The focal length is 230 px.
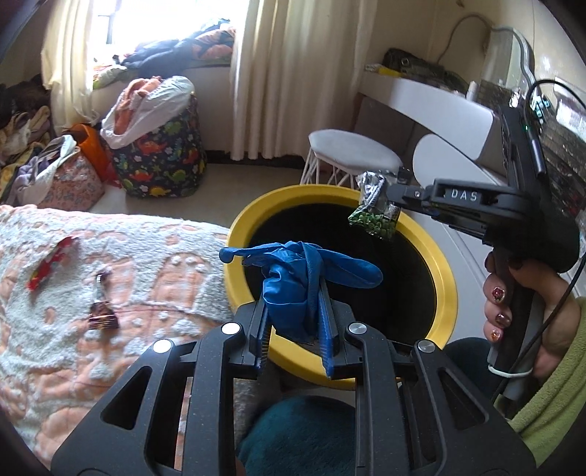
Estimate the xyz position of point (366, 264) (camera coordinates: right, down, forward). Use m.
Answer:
(0.043, 0.018, 0.127)

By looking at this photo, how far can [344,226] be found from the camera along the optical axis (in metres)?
0.345

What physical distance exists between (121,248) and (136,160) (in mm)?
896

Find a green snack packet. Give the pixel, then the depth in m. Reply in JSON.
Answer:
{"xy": [374, 216], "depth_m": 0.214}

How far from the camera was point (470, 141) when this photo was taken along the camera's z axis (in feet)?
1.315

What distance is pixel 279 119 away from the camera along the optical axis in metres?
1.119

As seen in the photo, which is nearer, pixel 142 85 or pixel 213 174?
pixel 142 85

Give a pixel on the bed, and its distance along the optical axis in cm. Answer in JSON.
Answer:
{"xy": [110, 256], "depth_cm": 20.3}

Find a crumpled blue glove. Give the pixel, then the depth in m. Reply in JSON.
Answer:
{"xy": [300, 275], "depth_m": 0.105}

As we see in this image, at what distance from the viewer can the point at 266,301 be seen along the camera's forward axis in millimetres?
94

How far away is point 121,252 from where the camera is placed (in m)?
0.210

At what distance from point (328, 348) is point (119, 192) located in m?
1.496

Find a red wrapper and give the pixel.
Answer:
[49,267]

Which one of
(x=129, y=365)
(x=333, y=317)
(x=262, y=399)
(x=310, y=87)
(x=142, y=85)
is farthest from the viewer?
(x=310, y=87)

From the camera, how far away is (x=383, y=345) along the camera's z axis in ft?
0.224

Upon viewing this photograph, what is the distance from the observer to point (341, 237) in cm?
35.0

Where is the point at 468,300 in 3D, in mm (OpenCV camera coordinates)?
(419, 161, 399)

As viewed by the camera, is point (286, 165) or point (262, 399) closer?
point (262, 399)

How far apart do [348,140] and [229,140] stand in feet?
2.535

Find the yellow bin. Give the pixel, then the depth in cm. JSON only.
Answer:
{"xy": [445, 293], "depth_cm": 21.7}

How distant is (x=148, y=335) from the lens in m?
0.156

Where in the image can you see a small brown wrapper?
[103, 315]

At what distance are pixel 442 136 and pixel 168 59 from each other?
135.8 cm
